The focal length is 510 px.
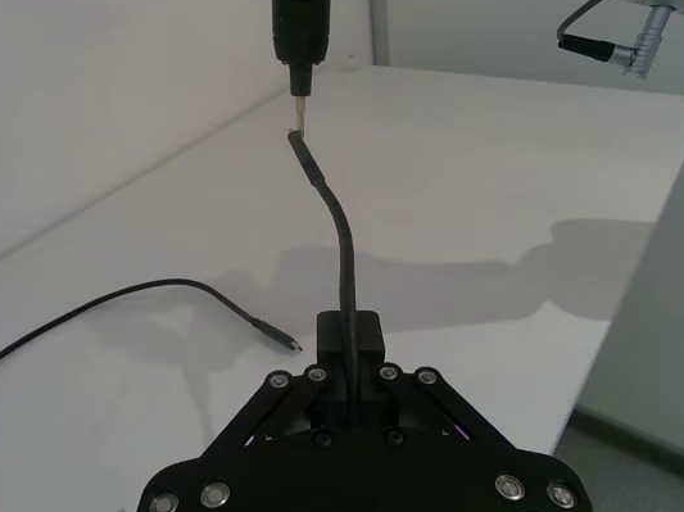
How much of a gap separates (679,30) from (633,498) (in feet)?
2.433

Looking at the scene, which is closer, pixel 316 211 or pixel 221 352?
pixel 221 352

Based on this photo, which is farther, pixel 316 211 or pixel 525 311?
pixel 316 211

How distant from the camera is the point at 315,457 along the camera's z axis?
10.7cm

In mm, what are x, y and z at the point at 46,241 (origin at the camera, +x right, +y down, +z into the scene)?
(-283, -13, 474)

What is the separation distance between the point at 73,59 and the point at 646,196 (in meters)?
0.542

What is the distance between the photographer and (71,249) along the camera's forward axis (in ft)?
1.519

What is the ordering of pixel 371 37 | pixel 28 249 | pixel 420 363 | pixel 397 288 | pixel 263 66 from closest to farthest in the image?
pixel 420 363 → pixel 397 288 → pixel 28 249 → pixel 263 66 → pixel 371 37

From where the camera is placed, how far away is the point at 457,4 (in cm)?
73.0

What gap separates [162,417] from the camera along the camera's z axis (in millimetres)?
307

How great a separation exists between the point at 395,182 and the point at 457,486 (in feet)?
1.431

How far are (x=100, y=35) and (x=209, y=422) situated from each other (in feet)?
1.329

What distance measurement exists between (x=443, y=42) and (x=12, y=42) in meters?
0.572

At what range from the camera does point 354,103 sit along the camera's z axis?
70.7 cm

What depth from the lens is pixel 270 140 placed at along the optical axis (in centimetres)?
64.7

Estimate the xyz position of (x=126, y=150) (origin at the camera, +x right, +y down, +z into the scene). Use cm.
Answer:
(-24.1, -11.7, 56.1)

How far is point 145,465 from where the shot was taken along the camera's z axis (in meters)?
0.282

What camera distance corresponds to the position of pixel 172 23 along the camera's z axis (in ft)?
1.853

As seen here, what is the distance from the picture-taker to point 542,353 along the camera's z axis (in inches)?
12.66

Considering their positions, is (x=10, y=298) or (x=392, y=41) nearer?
(x=10, y=298)

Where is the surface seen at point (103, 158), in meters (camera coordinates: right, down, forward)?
(-0.256, -0.105, 0.537)

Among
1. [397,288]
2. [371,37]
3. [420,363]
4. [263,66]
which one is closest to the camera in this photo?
[420,363]

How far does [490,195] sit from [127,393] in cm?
35.1
